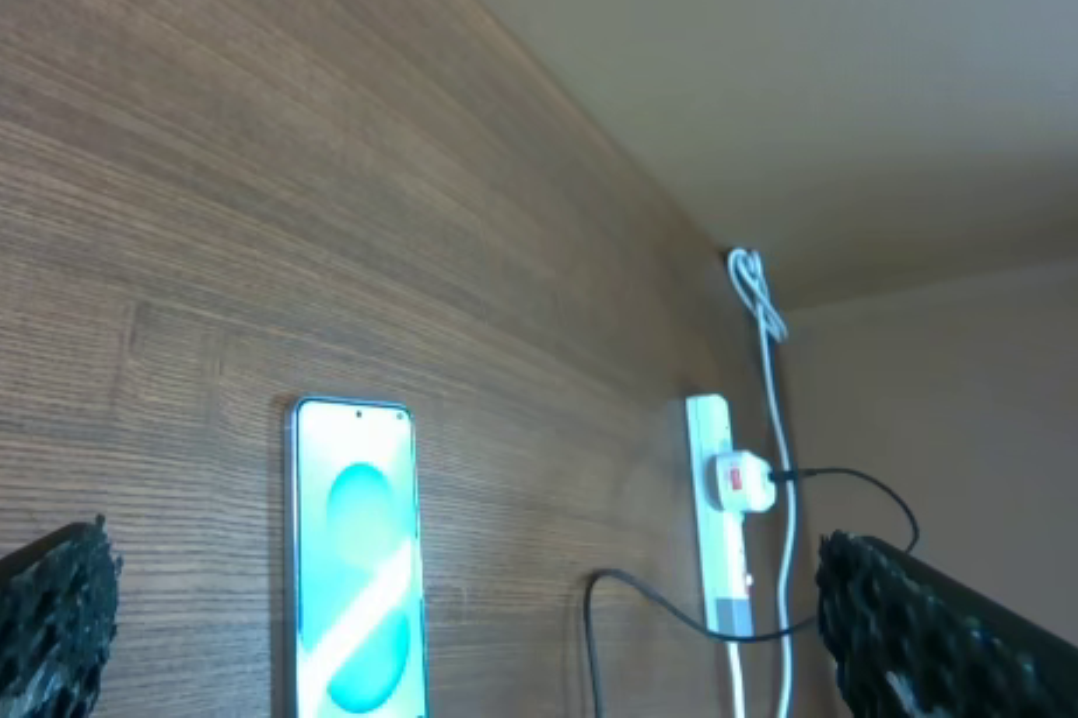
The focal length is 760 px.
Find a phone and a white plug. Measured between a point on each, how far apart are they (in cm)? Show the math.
Phone: at (353, 569), depth ≈ 29.9 cm
White plug: at (738, 469), depth ≈ 63.2 cm
Gap in the image plane ≈ 26.8 cm
Depth gap = 63.2 − 29.9 = 33.3 cm
Distance = √(gap in the image plane² + depth gap²) = √(26.8² + 33.3²) = 42.7 cm
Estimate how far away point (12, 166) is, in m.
0.230
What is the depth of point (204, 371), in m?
0.271
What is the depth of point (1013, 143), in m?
0.690
